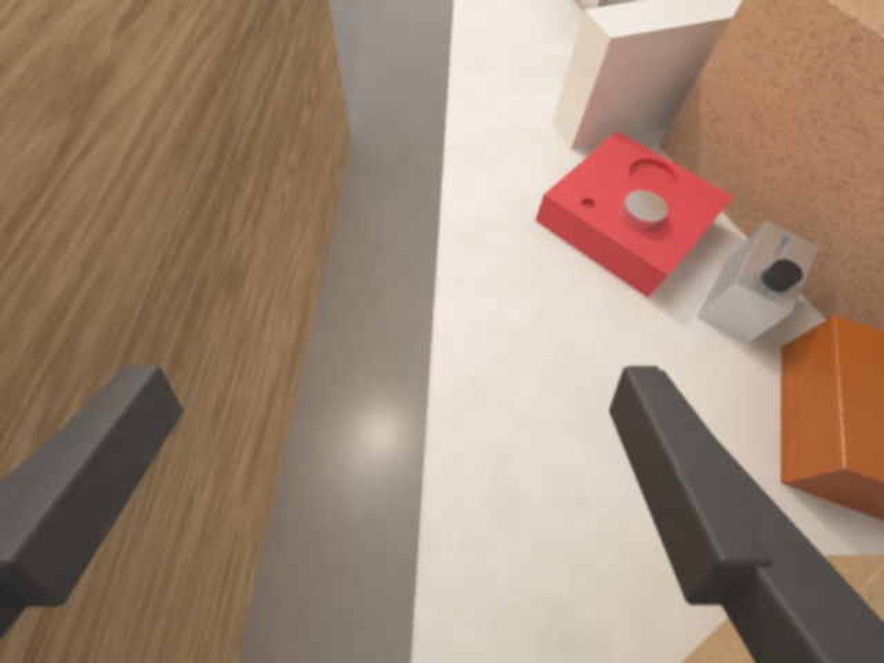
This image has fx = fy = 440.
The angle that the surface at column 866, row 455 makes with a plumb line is 90°.
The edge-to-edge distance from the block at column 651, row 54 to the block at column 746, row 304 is 6 inches.
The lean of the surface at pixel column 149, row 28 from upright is 0°.
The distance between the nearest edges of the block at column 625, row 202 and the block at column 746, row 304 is 1 inch.
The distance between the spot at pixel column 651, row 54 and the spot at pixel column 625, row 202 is 5 inches.
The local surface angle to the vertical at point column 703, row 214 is 90°.
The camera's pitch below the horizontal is 62°.
